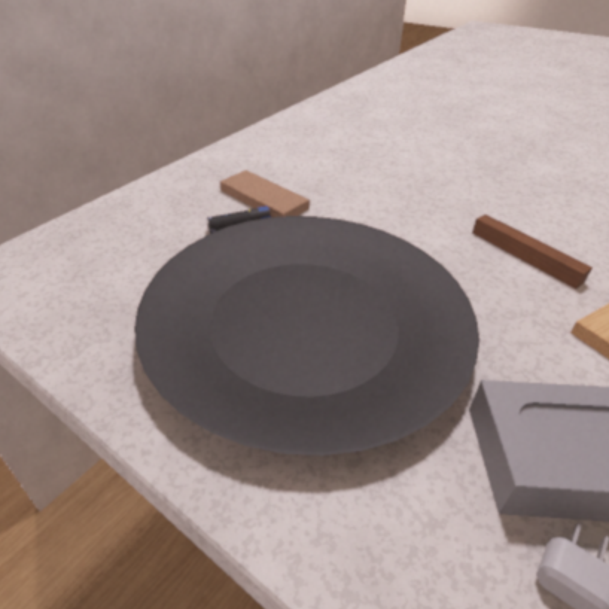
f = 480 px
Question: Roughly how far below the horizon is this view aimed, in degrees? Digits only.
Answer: 42

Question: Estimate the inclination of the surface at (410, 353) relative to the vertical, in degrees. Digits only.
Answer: 73

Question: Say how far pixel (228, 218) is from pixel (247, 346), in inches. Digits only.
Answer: 6.6

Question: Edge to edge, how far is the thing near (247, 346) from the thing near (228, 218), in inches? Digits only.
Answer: 0.8

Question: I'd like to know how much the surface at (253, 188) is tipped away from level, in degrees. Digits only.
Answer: 1

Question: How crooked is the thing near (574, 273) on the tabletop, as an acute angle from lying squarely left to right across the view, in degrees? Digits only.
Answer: 53

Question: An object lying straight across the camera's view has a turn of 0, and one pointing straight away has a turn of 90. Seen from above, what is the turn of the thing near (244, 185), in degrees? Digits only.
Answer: 42

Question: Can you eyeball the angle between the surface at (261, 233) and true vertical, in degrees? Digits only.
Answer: 69

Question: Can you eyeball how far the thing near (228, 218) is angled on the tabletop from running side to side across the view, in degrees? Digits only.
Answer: 21

